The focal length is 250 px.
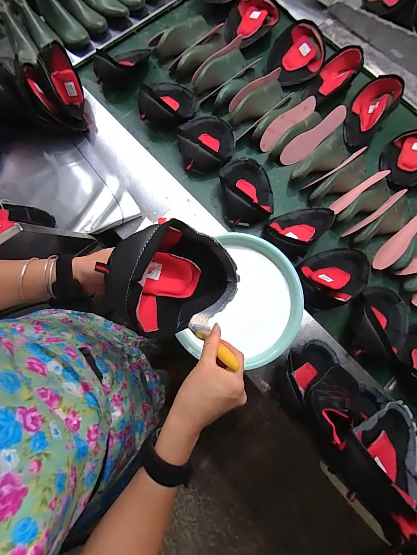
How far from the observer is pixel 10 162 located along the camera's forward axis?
2.275ft

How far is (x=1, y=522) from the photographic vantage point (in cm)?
15.3

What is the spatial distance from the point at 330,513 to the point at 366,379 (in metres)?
0.915

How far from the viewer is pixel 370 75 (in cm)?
83.2

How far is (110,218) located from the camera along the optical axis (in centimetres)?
67.5

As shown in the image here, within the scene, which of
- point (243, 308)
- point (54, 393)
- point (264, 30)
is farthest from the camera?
point (264, 30)

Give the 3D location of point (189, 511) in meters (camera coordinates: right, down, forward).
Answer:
(-0.089, 1.090, 1.141)

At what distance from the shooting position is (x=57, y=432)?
0.218 metres

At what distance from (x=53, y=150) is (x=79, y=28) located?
0.413 metres

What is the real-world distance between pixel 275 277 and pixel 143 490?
1.512 ft

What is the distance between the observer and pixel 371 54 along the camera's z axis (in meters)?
0.850

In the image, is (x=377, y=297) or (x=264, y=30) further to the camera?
(x=264, y=30)

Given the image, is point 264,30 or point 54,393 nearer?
point 54,393

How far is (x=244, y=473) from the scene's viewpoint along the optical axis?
3.915ft

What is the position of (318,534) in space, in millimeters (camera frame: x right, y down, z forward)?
(482, 1124, 1073)

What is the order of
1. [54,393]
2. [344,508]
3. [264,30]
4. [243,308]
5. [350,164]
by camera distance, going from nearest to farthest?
[54,393] → [243,308] → [350,164] → [264,30] → [344,508]

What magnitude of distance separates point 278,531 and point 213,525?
29.9 cm

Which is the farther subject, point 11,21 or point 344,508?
point 344,508

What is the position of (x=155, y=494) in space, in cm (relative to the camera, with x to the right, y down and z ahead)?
(-5.8, 23.7, 26.7)

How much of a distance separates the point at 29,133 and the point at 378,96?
1056 millimetres

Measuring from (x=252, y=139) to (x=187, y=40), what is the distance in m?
0.395

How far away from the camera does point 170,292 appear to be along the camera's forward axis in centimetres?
37.7

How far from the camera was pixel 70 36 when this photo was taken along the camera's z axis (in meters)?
0.782
